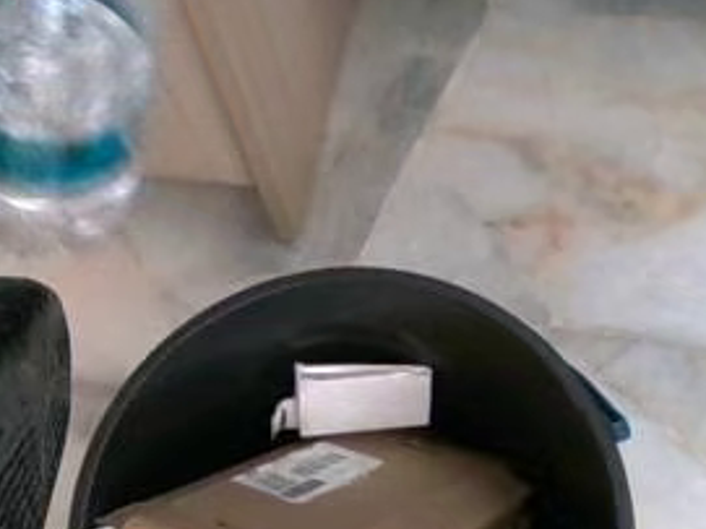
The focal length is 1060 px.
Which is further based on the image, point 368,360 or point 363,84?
point 363,84

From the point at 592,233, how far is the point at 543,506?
31.5cm

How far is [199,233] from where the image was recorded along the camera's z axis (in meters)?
0.935

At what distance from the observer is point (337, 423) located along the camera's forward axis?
68.8cm

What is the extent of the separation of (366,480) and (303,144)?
357mm

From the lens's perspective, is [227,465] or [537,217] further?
[537,217]

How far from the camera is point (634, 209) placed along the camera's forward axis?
35.14 inches

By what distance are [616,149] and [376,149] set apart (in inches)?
8.11

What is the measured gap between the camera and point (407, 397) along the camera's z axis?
0.675m

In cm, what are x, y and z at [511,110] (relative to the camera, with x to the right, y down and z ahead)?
(13.9, -13.6, 94.2)

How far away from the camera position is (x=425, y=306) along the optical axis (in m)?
0.606

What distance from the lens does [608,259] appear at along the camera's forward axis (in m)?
0.878

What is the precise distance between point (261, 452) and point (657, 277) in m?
0.370

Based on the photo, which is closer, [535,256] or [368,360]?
[368,360]

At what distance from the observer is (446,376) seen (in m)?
0.656

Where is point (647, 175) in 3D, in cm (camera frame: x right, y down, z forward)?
(24.7, -7.5, 90.3)

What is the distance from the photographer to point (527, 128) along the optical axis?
0.934 metres
